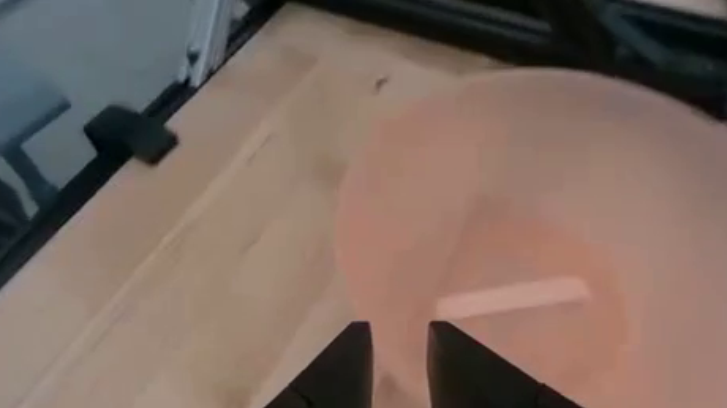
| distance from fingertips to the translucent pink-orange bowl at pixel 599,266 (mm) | 185 |
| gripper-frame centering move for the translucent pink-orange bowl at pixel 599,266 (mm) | 110 right, 41 down |
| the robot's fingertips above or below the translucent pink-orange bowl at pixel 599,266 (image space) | below |
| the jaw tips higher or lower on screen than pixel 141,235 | lower |
